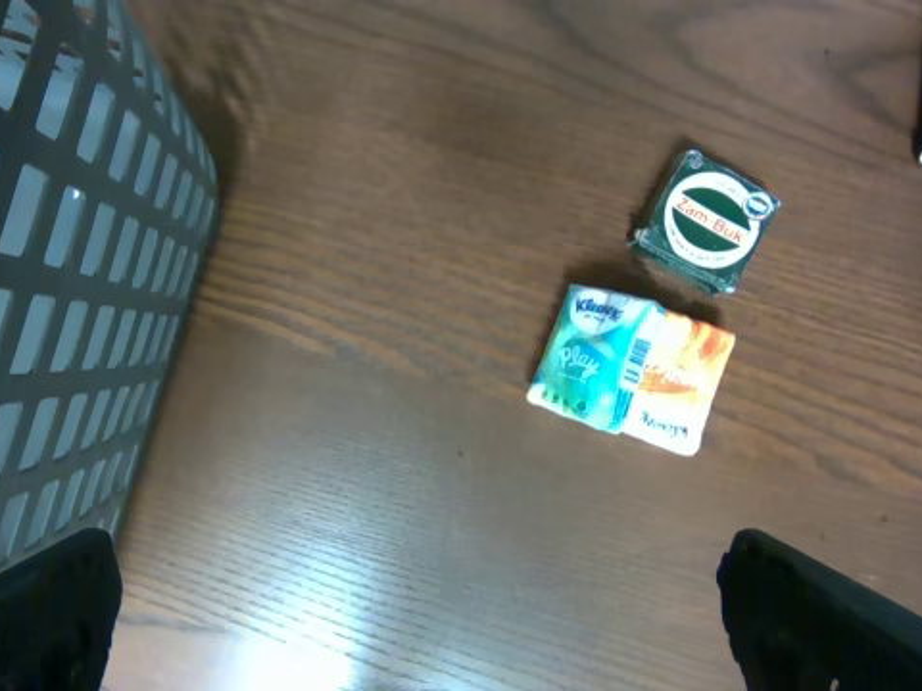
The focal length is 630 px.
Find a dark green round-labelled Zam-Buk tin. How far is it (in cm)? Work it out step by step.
Pixel: (713, 210)
Edge pixels: (678, 272), (736, 172)
Apparent size = √((736 − 678)² + (272 − 172)²) = 116 px
Actual size ≈ 6.7 cm
Depth = focal length × actual size ÷ apparent size = 630 × 6.7 ÷ 116 = 36.4 cm
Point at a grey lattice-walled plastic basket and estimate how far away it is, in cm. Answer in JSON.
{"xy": [6, 179], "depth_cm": 16.9}
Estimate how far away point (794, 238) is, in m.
0.38
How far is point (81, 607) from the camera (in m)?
0.09
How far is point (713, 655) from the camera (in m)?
0.37
